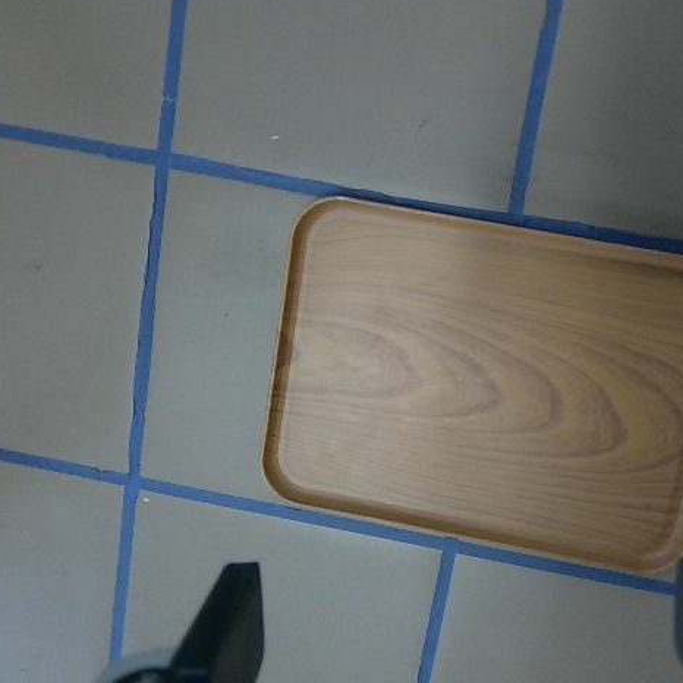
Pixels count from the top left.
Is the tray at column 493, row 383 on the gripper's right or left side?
The answer is right.
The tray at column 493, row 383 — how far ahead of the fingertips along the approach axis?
The tray at column 493, row 383 is 0.310 m ahead.
